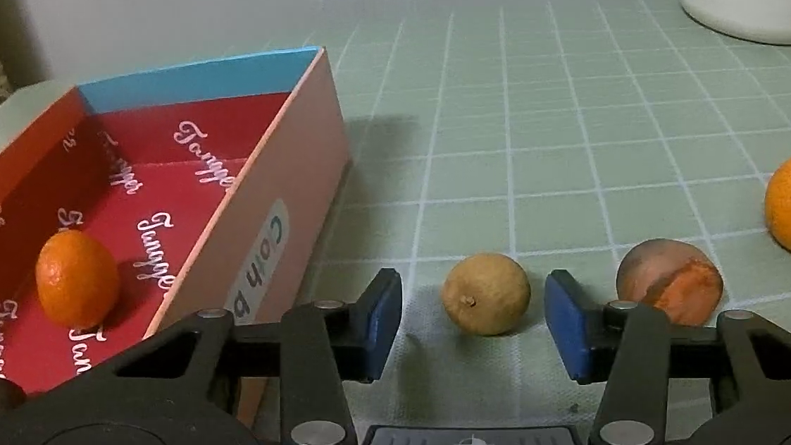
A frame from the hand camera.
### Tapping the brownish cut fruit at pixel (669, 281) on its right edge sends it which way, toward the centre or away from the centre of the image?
toward the centre

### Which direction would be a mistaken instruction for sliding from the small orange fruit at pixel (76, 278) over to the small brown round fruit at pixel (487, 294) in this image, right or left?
left

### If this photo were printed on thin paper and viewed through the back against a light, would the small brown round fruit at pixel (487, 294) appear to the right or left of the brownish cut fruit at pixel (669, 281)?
right

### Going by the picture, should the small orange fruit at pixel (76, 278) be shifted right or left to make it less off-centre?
right

